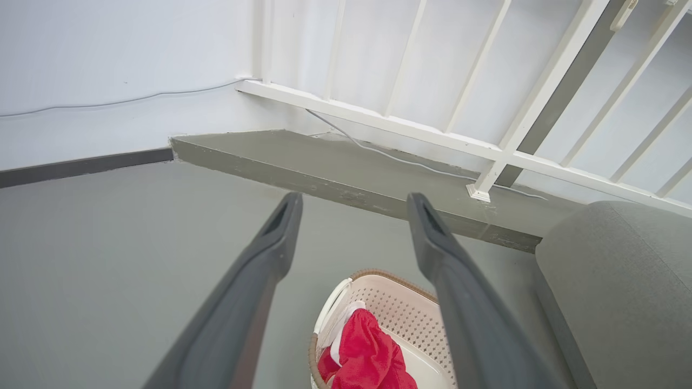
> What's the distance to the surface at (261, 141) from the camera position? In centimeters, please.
about 88.7 cm
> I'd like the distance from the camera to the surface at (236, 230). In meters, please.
about 0.670 m
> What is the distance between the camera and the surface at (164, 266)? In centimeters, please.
about 55.3 cm
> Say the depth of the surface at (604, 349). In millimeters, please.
about 438 mm
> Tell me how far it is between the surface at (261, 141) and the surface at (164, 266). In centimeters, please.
about 47.5 cm
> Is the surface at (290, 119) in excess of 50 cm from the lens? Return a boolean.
true
